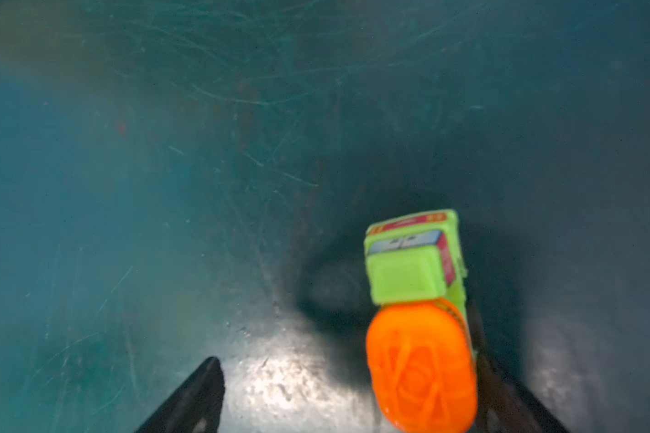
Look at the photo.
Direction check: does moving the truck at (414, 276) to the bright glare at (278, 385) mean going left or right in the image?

Left

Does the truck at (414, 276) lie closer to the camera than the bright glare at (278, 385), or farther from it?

Closer

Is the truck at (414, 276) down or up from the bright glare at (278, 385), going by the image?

Up

